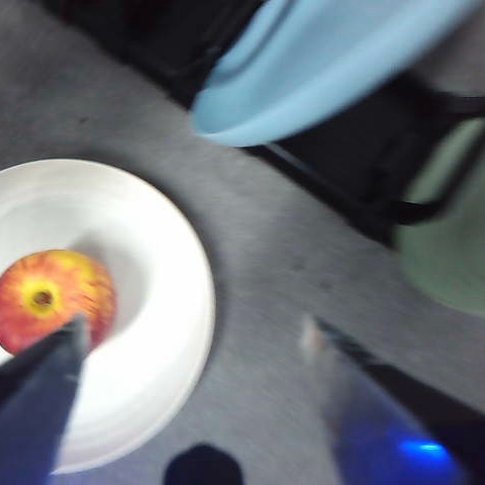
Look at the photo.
To grasp the apple located at 52,285, the jaws have to slide left.
Projected onto the approach axis, the distance from the fingertips to the apple located at 52,285 comes to 10.9 cm.
